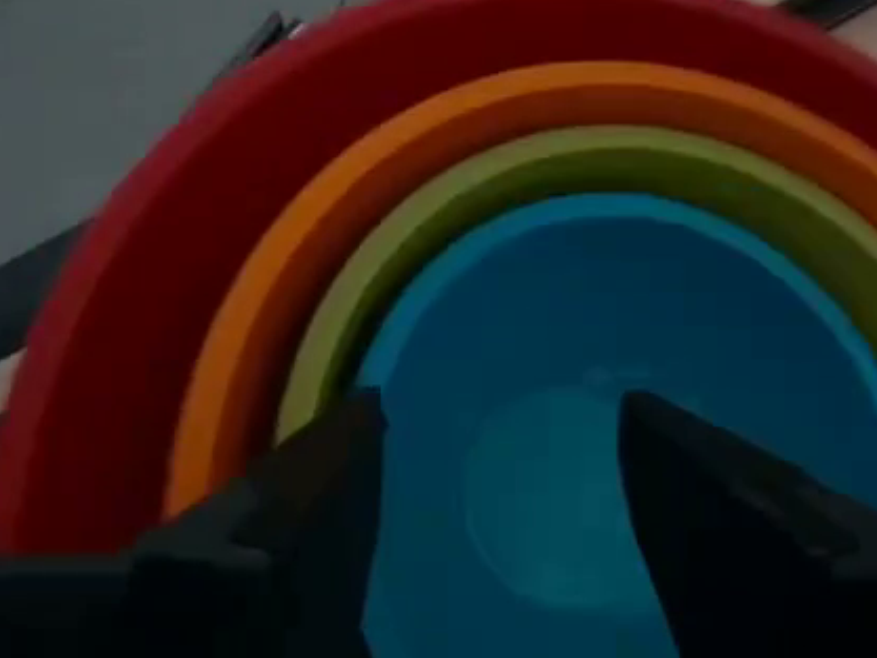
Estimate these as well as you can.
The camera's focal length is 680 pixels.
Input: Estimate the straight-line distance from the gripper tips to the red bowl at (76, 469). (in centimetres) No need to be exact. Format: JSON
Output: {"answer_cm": 8}
